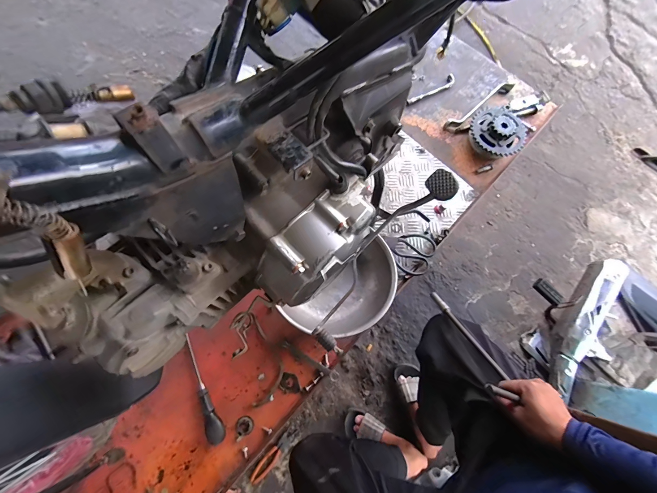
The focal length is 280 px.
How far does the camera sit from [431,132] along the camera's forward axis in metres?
0.762

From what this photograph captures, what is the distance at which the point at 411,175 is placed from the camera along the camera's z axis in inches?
28.76

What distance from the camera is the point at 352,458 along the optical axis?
1.882 feet

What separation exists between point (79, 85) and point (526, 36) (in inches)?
86.99

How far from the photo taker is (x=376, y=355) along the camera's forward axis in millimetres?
1012

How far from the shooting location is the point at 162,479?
53.9cm

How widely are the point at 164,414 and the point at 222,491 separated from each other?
0.188m

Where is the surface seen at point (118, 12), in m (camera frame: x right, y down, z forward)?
(-1.077, -1.201, 1.425)

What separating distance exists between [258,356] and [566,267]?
122.9 cm

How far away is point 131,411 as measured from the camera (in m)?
0.568

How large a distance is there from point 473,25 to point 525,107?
3.251 feet

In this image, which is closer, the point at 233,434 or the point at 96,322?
the point at 96,322

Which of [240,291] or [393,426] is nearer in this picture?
[240,291]

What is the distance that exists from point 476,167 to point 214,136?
72.4cm

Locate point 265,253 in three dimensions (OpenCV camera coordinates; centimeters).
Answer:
(-6.8, 0.8, 30.2)

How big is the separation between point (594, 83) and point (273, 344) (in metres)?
1.915

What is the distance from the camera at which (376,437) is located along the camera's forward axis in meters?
0.872

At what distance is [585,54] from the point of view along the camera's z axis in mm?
1410

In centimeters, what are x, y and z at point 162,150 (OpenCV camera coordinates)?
(-11.4, -6.6, 19.1)

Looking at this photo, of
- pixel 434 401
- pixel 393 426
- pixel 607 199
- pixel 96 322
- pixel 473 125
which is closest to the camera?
pixel 96 322

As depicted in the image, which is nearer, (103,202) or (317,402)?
(103,202)

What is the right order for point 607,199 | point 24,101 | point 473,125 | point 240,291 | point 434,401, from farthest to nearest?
point 607,199 → point 434,401 → point 473,125 → point 240,291 → point 24,101

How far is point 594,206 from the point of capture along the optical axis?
119.4cm
